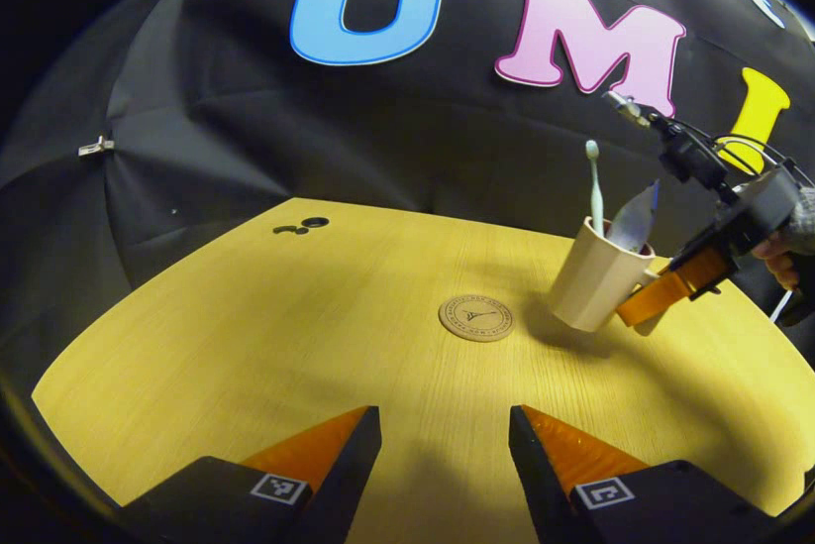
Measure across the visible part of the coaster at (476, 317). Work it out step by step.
True span ≈ 8.8 cm
Edges: (439, 312), (513, 324)
Span in the image = sqrt((513 - 439)^2 + (324 - 312)^2) = 75 px
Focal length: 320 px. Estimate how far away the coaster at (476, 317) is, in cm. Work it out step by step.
Distance from the camera = focal length * true span / span in the image = 320 * 8.8 / 75 = 37.5 cm
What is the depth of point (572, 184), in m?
0.575
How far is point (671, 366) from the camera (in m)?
0.306
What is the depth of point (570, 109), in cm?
47.3
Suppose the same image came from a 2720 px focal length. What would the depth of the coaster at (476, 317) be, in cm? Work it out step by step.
Distance from the camera = focal length * true span / span in the image = 2720 * 8.8 / 75 = 319.1 cm
